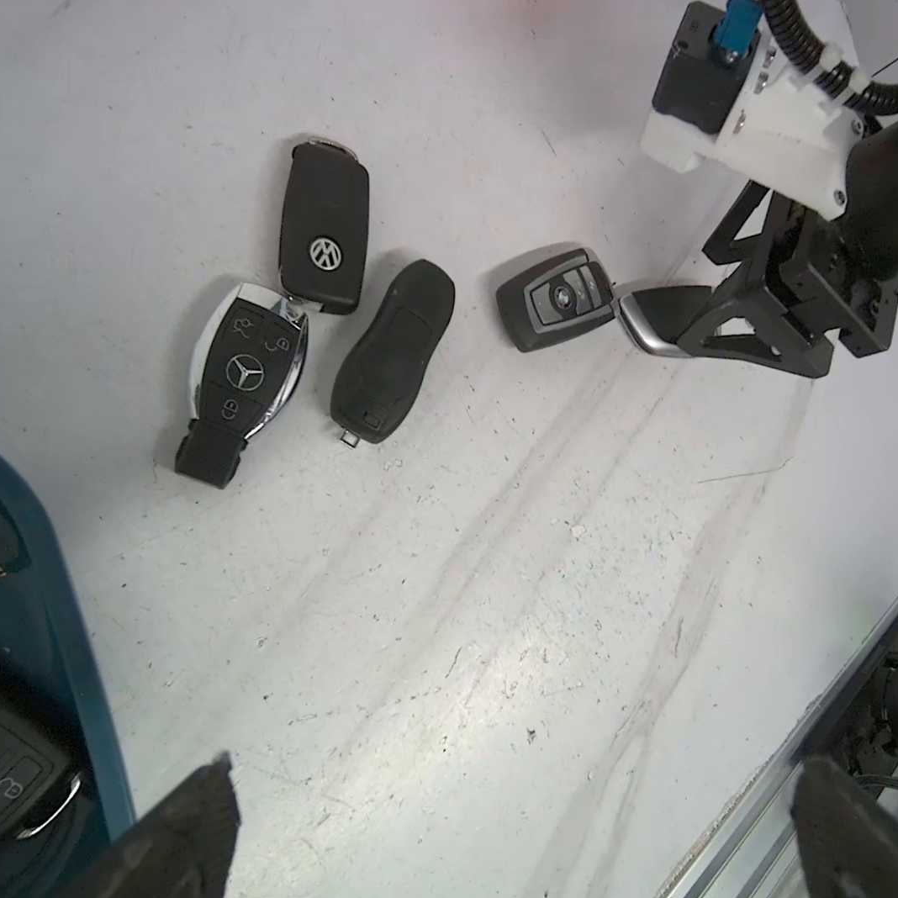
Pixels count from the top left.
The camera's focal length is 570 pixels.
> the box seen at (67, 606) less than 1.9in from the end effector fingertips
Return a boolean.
false
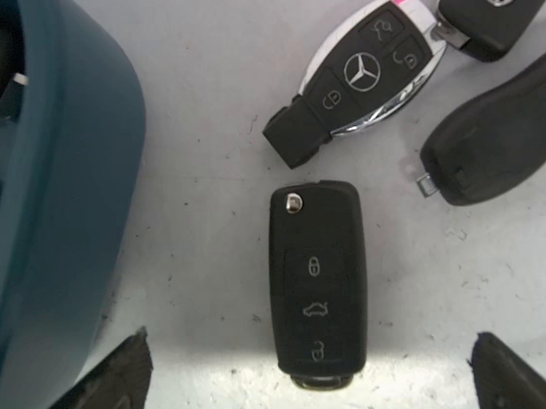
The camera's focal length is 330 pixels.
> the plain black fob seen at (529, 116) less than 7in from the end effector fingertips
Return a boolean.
true
